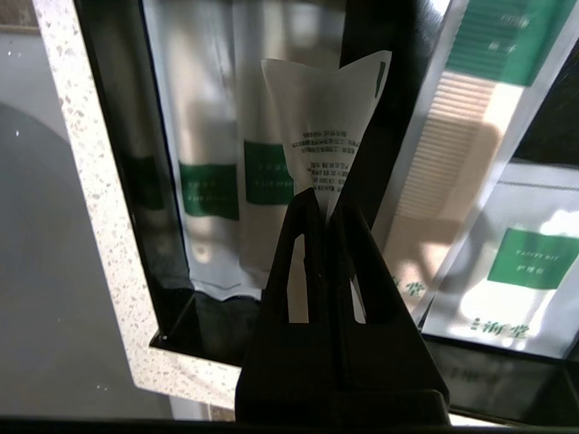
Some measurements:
Where along the depth axis is the surface at (247, 233), counting from the camera?
Options: 26 cm | 13 cm | 18 cm | 9 cm
Answer: 18 cm
Is the surface at (486, 81) in excess of 8 cm from the lens?
Options: Yes | No
Answer: Yes
What's the 3D distance the surface at (506, 217) to the surface at (486, 81)?
Options: 4 cm | 6 cm
Answer: 6 cm
Depth check: which is nearer the camera, the surface at (506, 217) or the surface at (407, 23)?
Options: the surface at (407, 23) | the surface at (506, 217)
Answer: the surface at (407, 23)
Assess if the surface at (413, 144) is at a larger distance from the camera than the surface at (92, 26).
Options: No | Yes
Answer: Yes
